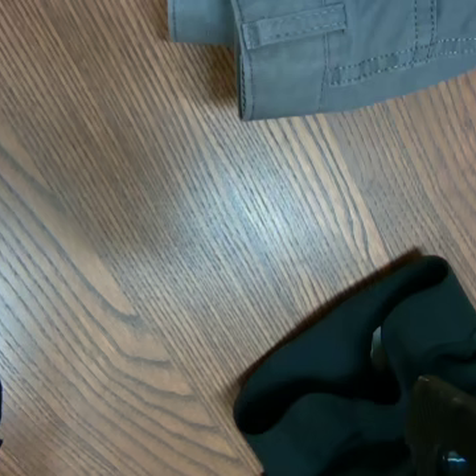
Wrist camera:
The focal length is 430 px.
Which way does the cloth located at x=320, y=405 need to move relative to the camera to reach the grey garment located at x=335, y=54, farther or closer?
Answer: closer
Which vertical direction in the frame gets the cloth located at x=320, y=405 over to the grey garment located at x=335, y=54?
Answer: up
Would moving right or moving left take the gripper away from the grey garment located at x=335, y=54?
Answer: left
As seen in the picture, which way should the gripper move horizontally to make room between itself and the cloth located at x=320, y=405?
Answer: left
